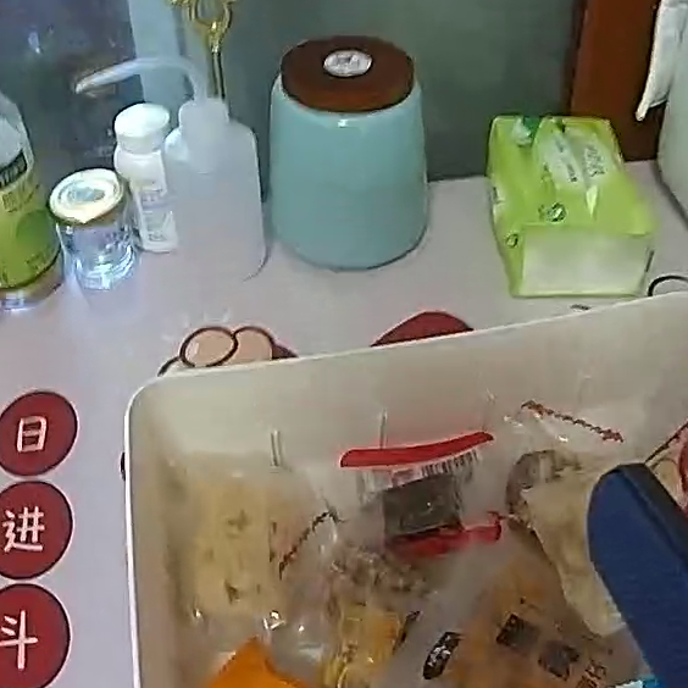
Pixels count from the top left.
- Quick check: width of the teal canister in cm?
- 10cm
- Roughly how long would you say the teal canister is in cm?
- 16cm
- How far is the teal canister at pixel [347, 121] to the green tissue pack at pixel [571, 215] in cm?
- 16cm
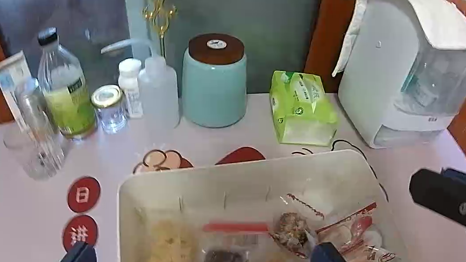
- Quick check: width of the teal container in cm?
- 10cm
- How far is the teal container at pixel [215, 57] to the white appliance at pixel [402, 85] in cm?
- 29cm
